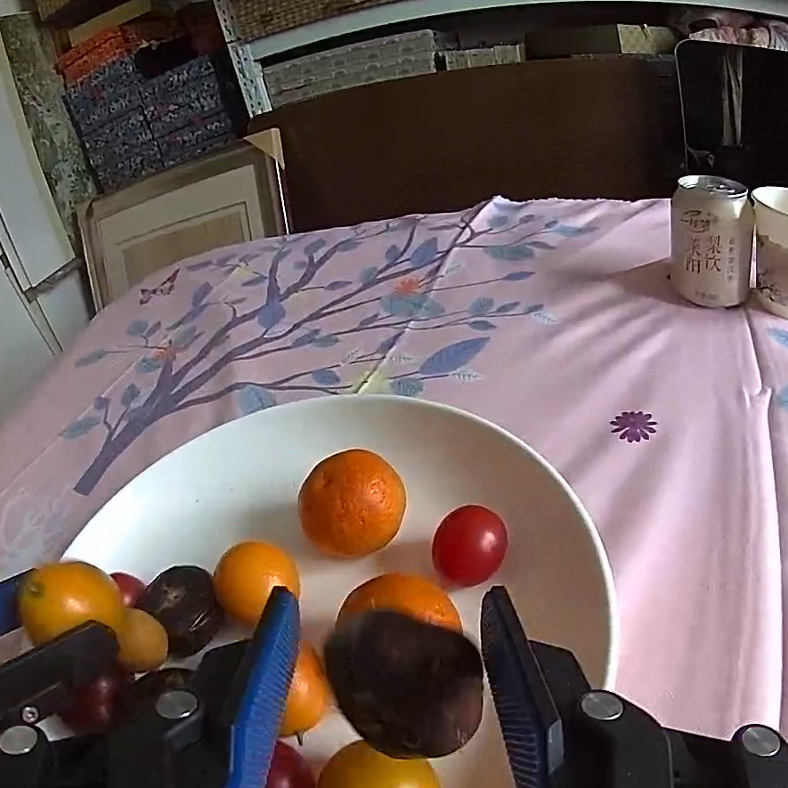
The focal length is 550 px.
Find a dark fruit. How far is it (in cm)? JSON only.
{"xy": [405, 682], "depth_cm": 10.6}
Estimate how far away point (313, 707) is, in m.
0.18
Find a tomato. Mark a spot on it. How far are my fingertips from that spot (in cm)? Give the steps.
Where the fingertips would meet: at (397, 614), depth ≈ 12.9 cm
Tomato: at (469, 541), depth ≈ 21.0 cm
Forward = object depth - fingertip depth = 21.0 - 12.9 = 8.1 cm
Right of the fingertips ≈ 2.9 cm
Down from the fingertips ≈ -0.6 cm
Distance = √(forward² + right² + down²) = √(8.1² + 2.9² + (-0.6)²) = 8.6 cm
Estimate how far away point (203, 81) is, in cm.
107.5
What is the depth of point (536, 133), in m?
0.94
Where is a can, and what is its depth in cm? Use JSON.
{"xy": [711, 215], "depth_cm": 30.2}
